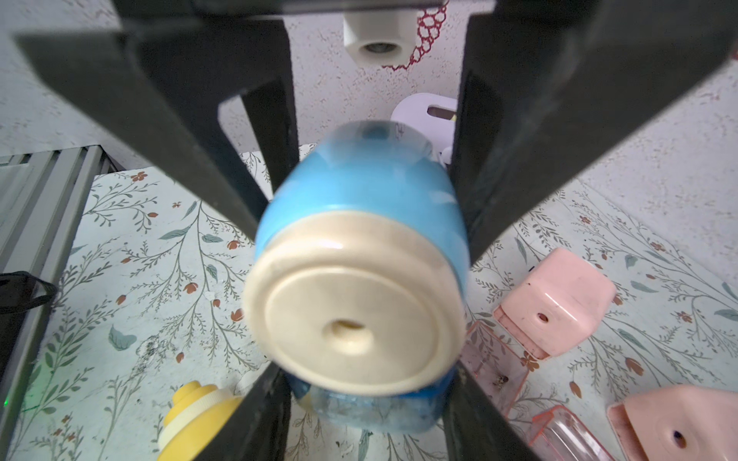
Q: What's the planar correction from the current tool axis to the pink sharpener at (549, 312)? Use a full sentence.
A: To center the pink sharpener at (549, 312) on the tool axis, the gripper moves 14.0 centimeters to the right and 5.6 centimeters down.
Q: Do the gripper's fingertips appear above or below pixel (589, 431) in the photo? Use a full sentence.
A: In the photo, the gripper's fingertips are above pixel (589, 431).
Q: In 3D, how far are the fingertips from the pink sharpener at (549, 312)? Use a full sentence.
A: The pink sharpener at (549, 312) is located 17.5 centimeters from the end effector's fingertips.
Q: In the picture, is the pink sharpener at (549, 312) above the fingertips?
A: Yes.
